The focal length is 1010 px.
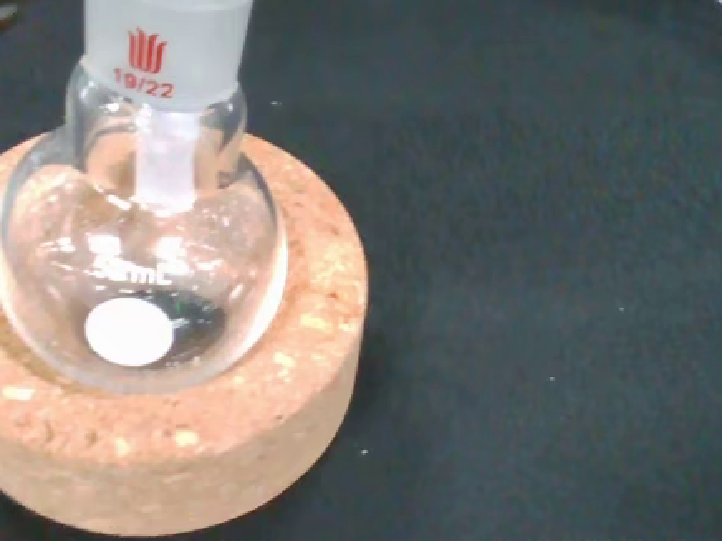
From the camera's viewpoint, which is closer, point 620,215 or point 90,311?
point 90,311

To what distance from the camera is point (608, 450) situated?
7.37 inches

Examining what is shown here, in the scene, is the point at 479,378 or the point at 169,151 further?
the point at 479,378

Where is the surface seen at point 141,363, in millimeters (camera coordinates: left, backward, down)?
(32, -150, 14)

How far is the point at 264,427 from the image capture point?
0.151 m

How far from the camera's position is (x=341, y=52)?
0.251 meters

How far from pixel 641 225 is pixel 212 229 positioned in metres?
0.110

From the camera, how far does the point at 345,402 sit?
172 mm

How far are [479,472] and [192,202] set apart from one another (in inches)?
2.88

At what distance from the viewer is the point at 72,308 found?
15.0 centimetres

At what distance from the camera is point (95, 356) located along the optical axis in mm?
150

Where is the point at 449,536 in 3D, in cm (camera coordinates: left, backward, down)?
(-1.5, -17.4, 4.6)

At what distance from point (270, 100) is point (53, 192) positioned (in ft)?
0.311

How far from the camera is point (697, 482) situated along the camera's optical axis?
0.185 m

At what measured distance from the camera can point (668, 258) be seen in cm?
21.8

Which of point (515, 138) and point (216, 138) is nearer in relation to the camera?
point (216, 138)

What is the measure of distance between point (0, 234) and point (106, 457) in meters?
0.038
